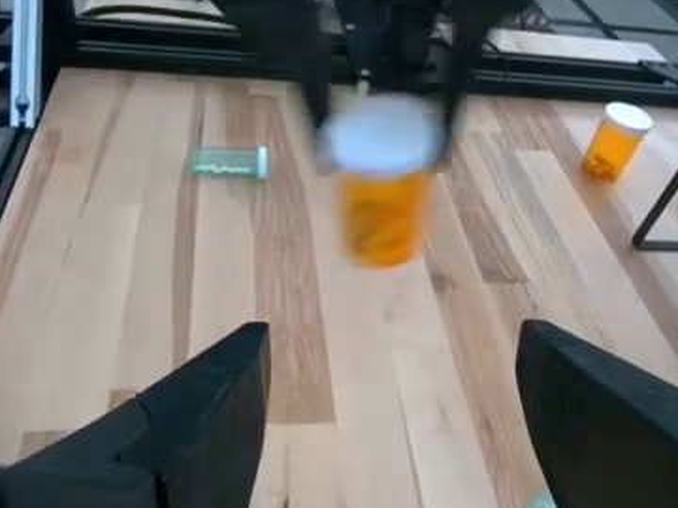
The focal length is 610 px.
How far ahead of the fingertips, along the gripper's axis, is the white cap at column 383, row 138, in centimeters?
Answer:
The approach depth from the fingertips to the white cap at column 383, row 138 is about 15.2 centimeters.
